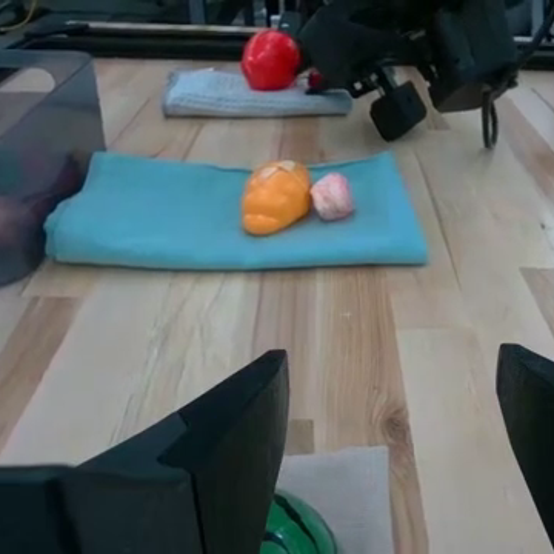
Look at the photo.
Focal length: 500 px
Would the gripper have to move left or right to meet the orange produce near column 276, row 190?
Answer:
left
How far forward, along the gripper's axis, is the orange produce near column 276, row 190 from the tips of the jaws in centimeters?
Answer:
22.7
